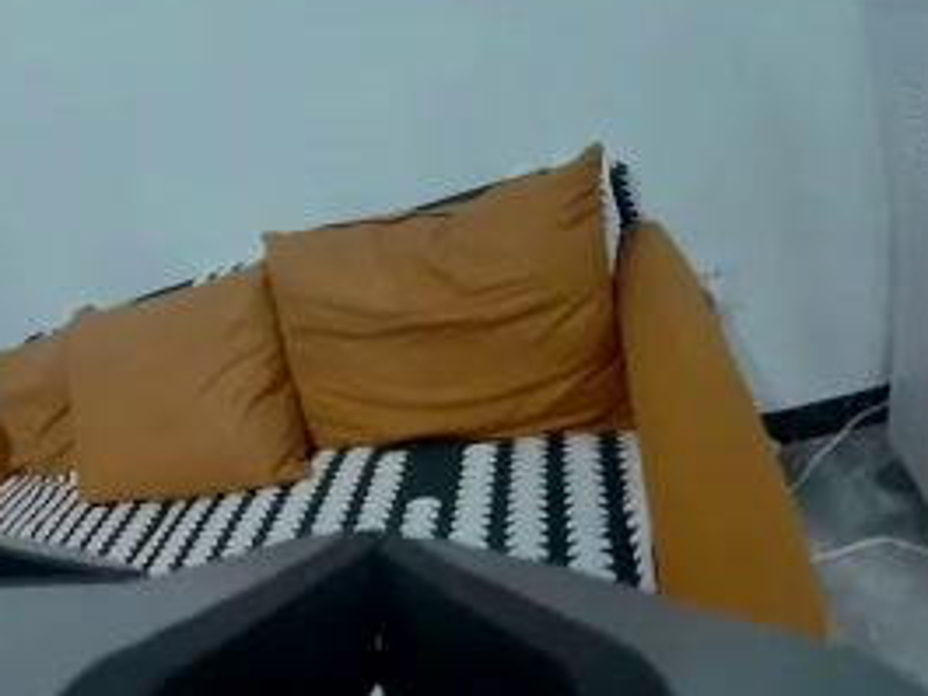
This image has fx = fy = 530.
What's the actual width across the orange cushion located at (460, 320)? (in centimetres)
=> The orange cushion located at (460, 320) measures 29.8 centimetres across.
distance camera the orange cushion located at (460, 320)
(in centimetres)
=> Judging by eye, the orange cushion located at (460, 320) is 65.0 centimetres from the camera.
